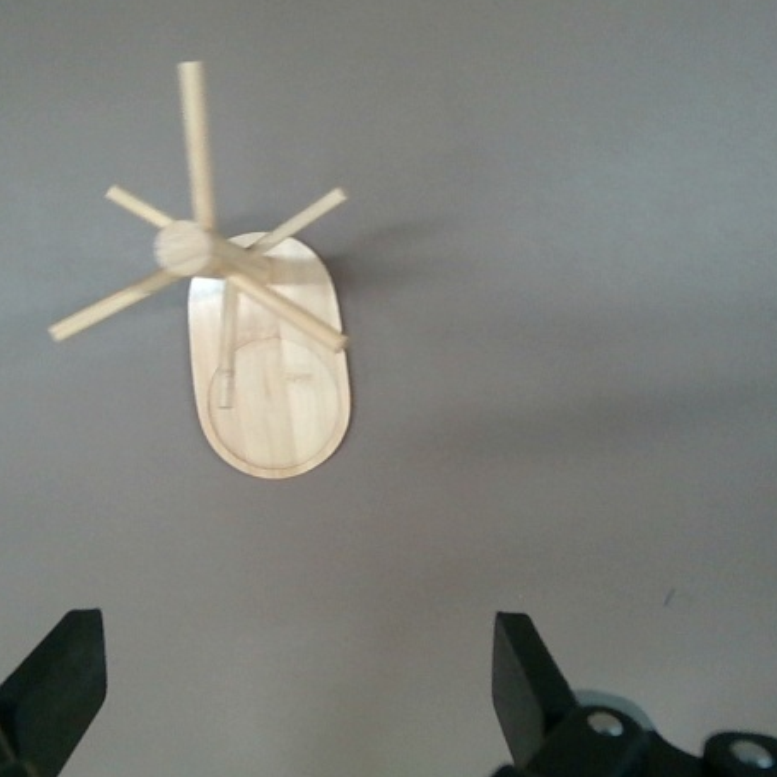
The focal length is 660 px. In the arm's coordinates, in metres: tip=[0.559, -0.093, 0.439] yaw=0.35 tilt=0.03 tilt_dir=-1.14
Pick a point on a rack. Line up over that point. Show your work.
Rack: pixel (251, 327)
Going straight down, the gripper lands at: (327, 412)
Offset right in the image ≈ -0.065 m
Offset up in the image ≈ 0.078 m
Image right, in the arm's axes = (cos(yaw), sin(yaw)) = (cos(0.35), sin(0.35)) = (0.939, 0.343)
Image up, in the arm's axes = (-sin(yaw), cos(yaw)) = (-0.343, 0.939)
Move = offset right × image right + offset up × image up = -0.065 × (0.939, 0.343) + 0.078 × (-0.343, 0.939) = (-0.088, 0.051) m
Target = tip + move = (0.559, -0.093) + (-0.088, 0.051) = (0.471, -0.042) m
Length of the move = √((-0.088)² + 0.051²) = 0.102 m
Lined up before the move (within 0.02 m)? 0.102 ≥ 0.02, so no
